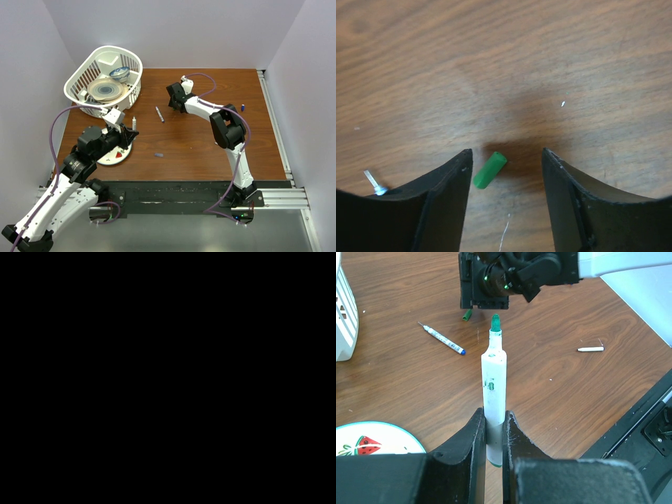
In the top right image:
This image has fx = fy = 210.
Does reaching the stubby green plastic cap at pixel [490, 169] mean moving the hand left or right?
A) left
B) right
A
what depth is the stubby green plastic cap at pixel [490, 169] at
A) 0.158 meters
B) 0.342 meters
A
